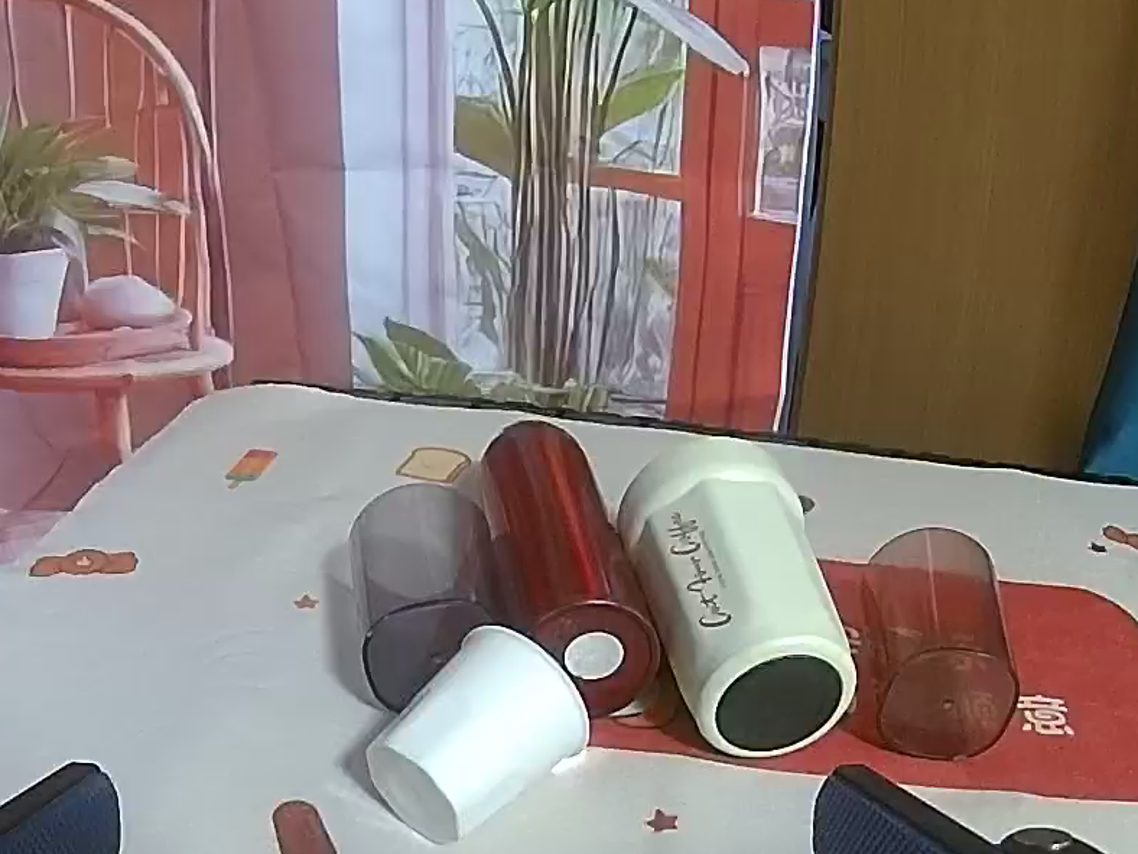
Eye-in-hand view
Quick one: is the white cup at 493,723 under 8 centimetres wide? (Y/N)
Y
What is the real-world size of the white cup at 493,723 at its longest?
around 8.2 centimetres
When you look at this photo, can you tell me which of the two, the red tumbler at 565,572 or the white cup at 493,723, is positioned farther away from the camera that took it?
The red tumbler.
